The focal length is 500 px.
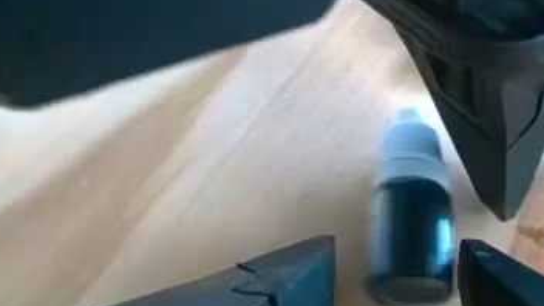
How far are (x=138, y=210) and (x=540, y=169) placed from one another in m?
0.102

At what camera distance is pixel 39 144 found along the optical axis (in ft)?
0.414

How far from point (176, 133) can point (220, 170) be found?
0.050 feet

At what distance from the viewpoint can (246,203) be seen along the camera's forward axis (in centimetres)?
11.8

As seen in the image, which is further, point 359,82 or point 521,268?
point 359,82

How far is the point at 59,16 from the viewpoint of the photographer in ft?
0.106

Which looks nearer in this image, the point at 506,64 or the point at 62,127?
the point at 506,64

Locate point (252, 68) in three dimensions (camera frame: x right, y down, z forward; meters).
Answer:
(-0.005, -0.023, 0.142)

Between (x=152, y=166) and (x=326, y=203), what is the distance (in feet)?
0.137

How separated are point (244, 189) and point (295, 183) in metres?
0.012

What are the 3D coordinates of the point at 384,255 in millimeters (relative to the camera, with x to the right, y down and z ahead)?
(22, 20, 95)

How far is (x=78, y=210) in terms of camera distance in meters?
0.116

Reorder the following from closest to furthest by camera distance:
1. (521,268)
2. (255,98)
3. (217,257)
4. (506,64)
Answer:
(506,64)
(521,268)
(217,257)
(255,98)

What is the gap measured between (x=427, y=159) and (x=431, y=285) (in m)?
0.029

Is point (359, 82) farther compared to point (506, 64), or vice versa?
point (359, 82)

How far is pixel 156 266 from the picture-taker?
0.358 feet

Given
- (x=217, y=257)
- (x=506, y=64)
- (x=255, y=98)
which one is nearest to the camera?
(x=506, y=64)

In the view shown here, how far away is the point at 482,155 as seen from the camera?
9.7 cm

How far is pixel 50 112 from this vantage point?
5.18 inches

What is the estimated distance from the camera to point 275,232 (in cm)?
11.4

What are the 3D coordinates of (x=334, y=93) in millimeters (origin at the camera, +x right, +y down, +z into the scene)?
(18, -16, 138)

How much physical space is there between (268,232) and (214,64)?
5.3 centimetres

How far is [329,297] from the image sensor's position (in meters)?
0.092
